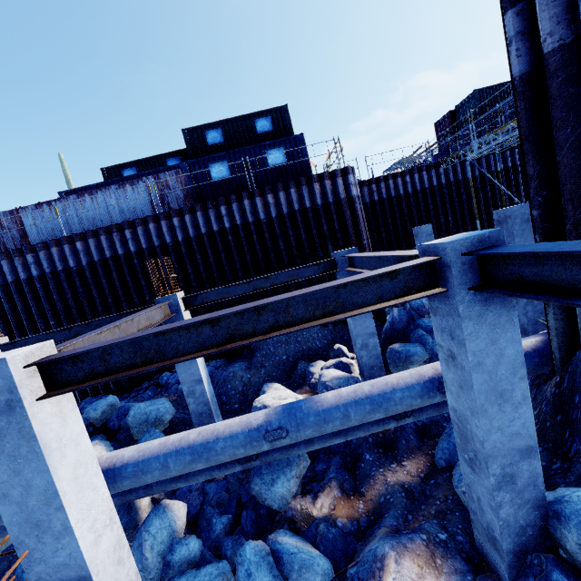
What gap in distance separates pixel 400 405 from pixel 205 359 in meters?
9.43

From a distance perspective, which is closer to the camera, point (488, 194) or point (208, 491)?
point (208, 491)

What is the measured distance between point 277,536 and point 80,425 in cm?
387

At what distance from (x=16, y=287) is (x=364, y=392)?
1430 cm

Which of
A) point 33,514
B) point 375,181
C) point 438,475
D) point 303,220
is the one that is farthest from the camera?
point 375,181

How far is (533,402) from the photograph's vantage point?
527 centimetres

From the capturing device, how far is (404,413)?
588 centimetres

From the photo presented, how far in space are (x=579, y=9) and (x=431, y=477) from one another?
739 centimetres

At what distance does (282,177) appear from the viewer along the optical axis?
14.5 meters

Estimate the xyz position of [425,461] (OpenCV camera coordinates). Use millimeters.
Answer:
(2835, 3599, 6109)

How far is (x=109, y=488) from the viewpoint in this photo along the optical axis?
5035mm

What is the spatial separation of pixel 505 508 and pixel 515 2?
6.61 metres

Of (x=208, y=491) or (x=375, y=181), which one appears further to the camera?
(x=375, y=181)

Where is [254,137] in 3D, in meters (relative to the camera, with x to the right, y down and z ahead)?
(-2.04, -8.70, 16.53)

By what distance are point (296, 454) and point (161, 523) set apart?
291cm

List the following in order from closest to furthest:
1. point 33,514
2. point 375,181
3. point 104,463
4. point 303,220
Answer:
point 33,514 < point 104,463 < point 303,220 < point 375,181

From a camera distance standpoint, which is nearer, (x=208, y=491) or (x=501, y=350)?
(x=501, y=350)

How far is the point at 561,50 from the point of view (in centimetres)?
369

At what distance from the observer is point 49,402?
308 cm

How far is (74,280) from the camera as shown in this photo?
12008 millimetres

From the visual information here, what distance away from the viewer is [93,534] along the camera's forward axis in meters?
3.20

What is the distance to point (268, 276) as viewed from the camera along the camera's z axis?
809cm

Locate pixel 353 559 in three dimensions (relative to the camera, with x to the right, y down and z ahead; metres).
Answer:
(1.07, 4.56, 4.92)
